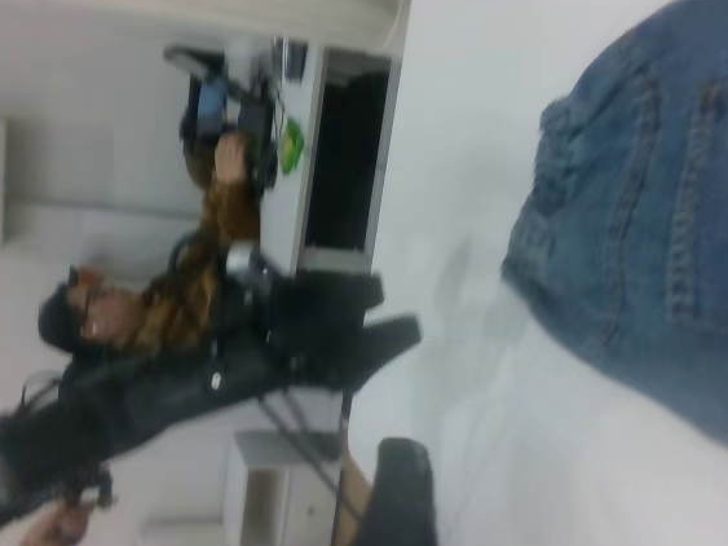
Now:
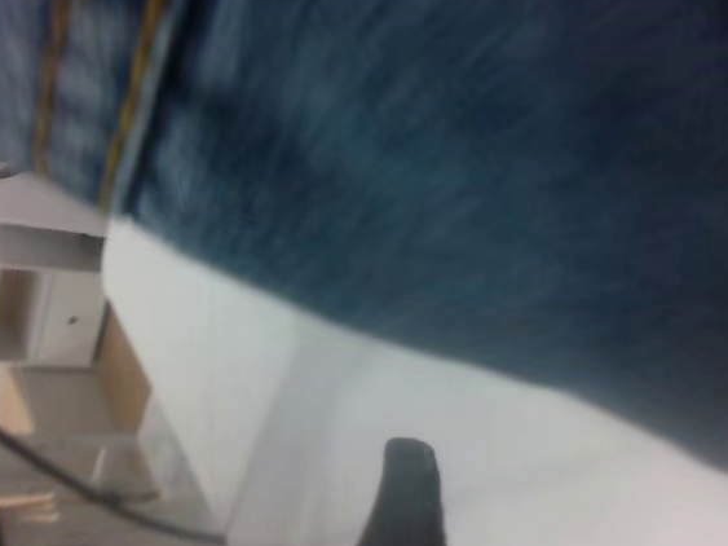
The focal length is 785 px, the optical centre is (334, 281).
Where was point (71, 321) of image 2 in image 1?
[310, 512]
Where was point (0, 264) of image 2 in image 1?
[249, 466]
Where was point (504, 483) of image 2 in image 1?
[574, 515]
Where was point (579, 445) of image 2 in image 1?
[598, 486]
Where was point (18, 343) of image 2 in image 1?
[267, 537]
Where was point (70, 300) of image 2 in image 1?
[308, 493]
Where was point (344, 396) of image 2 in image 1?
[498, 490]
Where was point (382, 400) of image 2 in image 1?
[516, 487]
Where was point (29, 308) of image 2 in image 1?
[274, 504]
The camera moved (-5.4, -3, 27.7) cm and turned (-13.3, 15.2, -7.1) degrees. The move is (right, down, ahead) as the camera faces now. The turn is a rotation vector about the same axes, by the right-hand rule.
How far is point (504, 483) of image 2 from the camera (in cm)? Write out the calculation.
Same point in image 1: (574, 515)
Lens distortion: small
Without the rotation = (574, 515) rotated by (13.3, -15.2, 7.1) degrees = (336, 334)
Parallax in x = 336 - 504 = -168 px
Pixels from centre = 336 - 334 = 2 px
Depth = (focal length · move right - pixels from centre · move ahead) / parallax = (785 · (-5.4) - 2 · 27.7) / (-168) = (-4239 - 55.4) / (-168) = -4294.4 / (-168) = 25.6 cm
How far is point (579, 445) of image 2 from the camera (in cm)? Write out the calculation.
Same point in image 1: (598, 486)
Lens distortion: small
Without the rotation = (598, 486) rotated by (13.3, -15.2, 7.1) degrees = (361, 310)
Parallax in x = 361 - 579 = -218 px
Pixels from centre = 361 - 334 = 27 px
Depth = (focal length · move right - pixels from centre · move ahead) / parallax = (785 · (-5.4) - 27 · 27.7) / (-218) = (-4239 - 747.9) / (-218) = -4986.9 / (-218) = 22.9 cm
